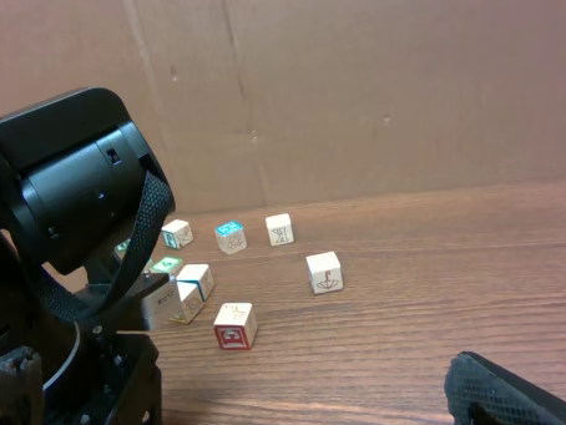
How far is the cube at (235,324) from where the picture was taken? approx. 359 millimetres
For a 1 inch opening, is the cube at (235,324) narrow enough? no
